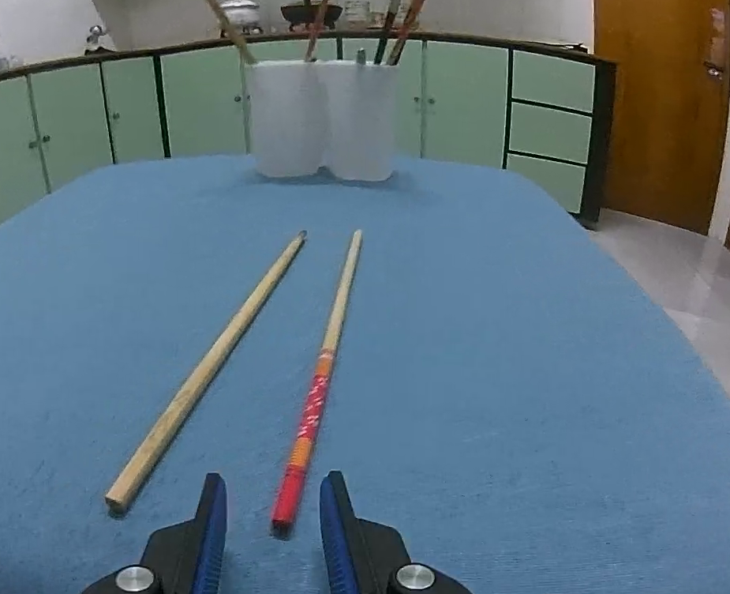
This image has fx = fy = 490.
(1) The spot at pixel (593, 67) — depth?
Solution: 174 cm
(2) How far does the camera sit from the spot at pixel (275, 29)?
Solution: 242 cm
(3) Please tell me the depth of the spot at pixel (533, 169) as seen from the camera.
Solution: 201 cm
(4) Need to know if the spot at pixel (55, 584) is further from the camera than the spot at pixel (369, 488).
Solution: no
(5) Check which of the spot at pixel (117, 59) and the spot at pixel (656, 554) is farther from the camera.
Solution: the spot at pixel (117, 59)
